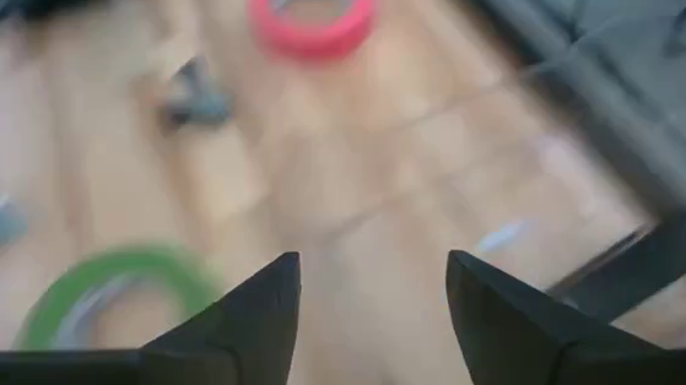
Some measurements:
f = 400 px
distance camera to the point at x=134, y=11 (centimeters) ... 40.6
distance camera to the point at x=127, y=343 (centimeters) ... 26.0
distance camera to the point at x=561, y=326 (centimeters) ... 6.5
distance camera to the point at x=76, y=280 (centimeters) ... 26.0
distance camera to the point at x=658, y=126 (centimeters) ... 31.7
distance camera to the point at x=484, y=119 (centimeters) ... 33.6
